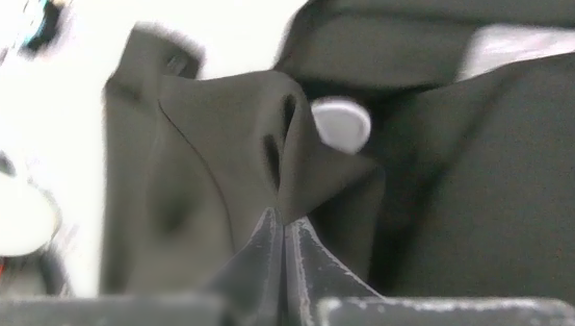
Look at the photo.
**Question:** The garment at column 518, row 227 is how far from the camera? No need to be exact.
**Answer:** 7 in

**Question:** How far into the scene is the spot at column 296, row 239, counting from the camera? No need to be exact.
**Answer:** 4 in

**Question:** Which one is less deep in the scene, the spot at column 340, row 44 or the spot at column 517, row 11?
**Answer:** the spot at column 517, row 11

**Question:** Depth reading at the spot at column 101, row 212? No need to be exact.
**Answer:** 15 in

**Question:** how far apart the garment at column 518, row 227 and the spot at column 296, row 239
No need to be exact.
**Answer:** 5 in

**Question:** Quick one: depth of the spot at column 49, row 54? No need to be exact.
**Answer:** 19 in

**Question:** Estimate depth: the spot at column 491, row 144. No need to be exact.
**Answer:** 8 in

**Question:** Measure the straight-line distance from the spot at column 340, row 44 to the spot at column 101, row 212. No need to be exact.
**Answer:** 9 in

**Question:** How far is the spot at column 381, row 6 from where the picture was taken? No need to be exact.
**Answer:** 11 in

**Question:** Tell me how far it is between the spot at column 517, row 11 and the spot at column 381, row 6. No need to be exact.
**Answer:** 3 in

